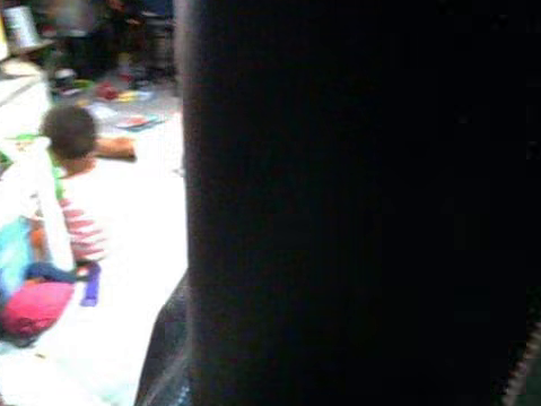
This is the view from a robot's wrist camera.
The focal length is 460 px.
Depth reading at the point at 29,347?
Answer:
The camera is 102.6 cm from the point at 29,347.
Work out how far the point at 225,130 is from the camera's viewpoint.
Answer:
About 4.8 cm from the camera.
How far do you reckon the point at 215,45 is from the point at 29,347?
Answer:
It's about 117.8 cm.
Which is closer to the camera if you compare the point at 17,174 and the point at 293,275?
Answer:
Looks like the point at 293,275.
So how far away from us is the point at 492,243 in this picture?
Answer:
Close to 5.0 cm.
